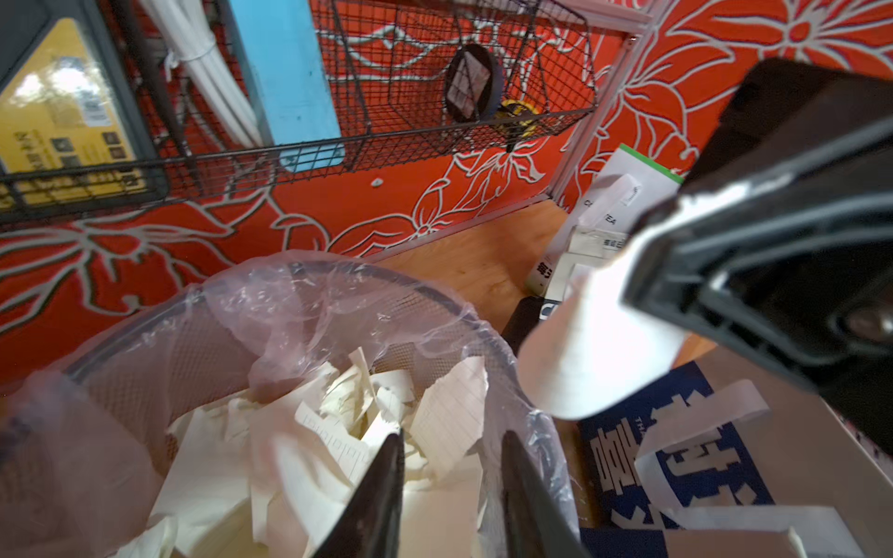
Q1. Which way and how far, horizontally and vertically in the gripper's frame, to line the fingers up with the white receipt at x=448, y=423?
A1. 0.2 centimetres to the left, then 8.5 centimetres down

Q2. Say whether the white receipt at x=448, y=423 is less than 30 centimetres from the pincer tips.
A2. Yes

